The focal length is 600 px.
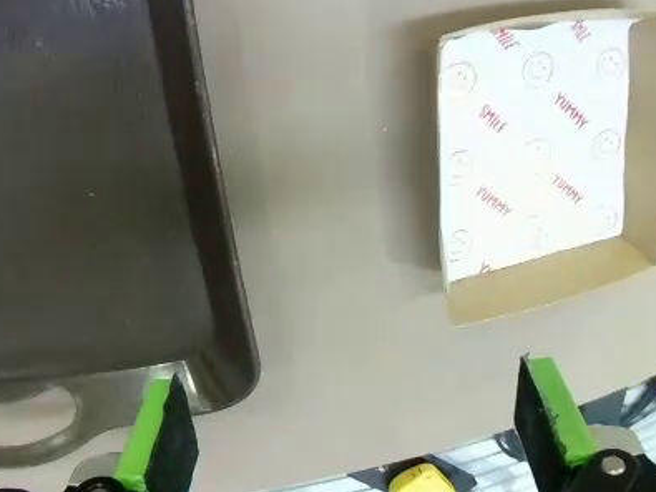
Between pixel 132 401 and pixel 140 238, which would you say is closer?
pixel 140 238

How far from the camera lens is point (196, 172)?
24.8cm

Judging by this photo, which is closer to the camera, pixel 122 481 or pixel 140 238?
pixel 122 481

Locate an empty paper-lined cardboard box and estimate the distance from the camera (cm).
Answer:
[548, 162], 29.3 cm

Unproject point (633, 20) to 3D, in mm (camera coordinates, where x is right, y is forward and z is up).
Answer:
(157, 265, 113)

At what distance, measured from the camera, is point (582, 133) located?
0.953ft

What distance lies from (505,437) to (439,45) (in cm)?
48.0

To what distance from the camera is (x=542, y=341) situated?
35.2 cm

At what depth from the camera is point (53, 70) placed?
221 millimetres

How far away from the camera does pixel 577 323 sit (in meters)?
0.351

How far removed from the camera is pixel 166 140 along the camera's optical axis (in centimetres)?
24.6

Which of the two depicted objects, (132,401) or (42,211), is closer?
(42,211)

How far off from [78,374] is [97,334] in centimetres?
2.9

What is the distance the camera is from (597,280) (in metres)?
0.312

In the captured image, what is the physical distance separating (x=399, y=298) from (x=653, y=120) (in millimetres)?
167

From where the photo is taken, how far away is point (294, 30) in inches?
9.39

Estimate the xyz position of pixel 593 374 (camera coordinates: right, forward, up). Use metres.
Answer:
(0.181, 0.380, -0.091)

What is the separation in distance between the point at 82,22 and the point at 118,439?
0.741 ft
